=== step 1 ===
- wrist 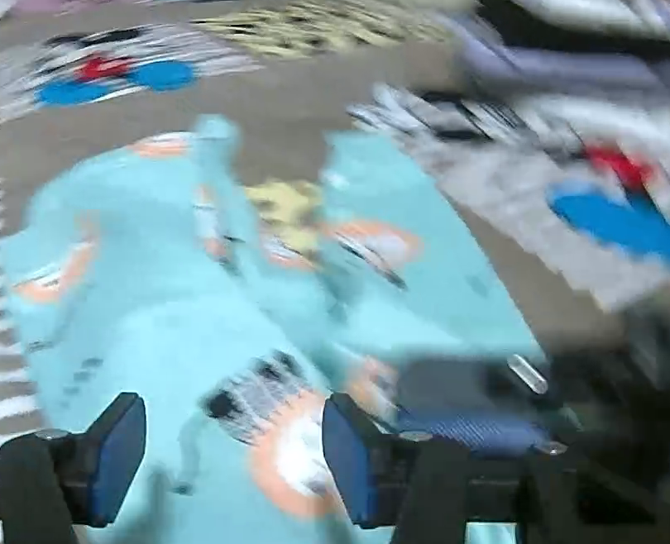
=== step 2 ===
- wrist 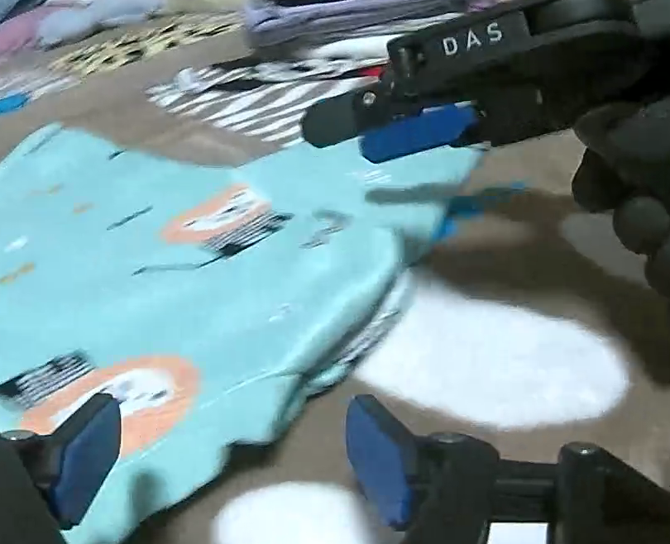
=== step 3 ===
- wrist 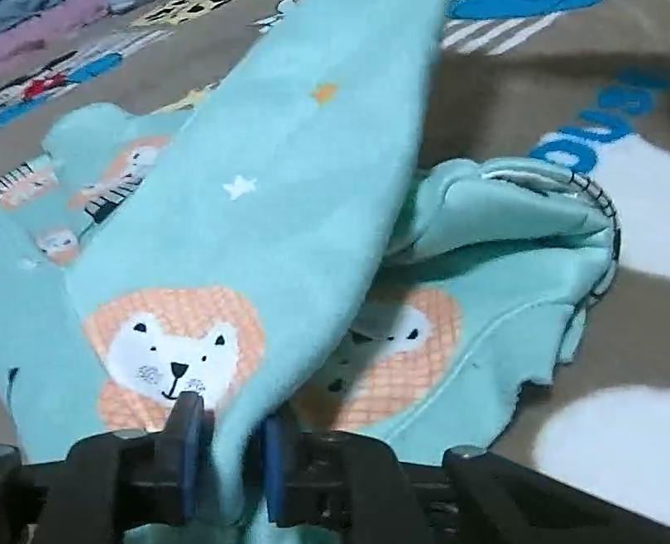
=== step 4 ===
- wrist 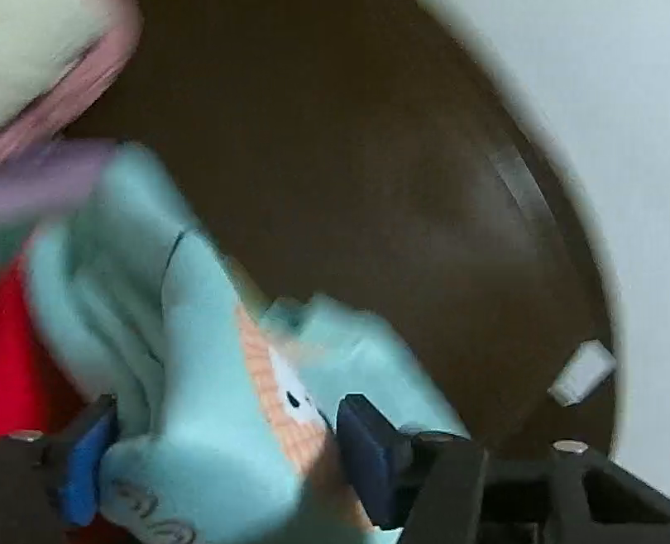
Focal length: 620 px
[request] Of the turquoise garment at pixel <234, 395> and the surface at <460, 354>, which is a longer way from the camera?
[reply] the surface at <460, 354>
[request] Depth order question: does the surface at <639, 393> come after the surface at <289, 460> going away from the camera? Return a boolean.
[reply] true
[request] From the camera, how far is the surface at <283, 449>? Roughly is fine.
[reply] 12 cm
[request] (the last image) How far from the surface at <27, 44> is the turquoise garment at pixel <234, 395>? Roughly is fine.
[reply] 55 cm
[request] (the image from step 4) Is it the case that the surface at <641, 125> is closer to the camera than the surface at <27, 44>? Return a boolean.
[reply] false
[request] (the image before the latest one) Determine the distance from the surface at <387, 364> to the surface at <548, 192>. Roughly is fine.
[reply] 7 cm
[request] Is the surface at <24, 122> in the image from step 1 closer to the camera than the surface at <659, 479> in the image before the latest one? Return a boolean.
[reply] false
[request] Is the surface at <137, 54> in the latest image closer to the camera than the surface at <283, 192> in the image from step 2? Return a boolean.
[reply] false
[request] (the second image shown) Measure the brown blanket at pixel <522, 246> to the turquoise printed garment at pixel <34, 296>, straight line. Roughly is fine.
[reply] 23 cm
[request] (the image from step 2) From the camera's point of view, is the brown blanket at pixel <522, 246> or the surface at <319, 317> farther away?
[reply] the brown blanket at pixel <522, 246>
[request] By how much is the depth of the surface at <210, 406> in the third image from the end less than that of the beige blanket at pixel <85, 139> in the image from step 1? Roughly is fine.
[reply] 29 cm
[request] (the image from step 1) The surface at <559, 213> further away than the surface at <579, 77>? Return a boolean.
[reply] false
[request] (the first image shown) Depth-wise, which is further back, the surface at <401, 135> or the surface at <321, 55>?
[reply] the surface at <321, 55>
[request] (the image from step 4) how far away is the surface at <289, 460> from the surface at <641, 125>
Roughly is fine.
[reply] 85 cm
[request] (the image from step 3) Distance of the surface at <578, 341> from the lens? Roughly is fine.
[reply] 17 cm
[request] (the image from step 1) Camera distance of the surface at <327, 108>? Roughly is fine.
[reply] 55 cm
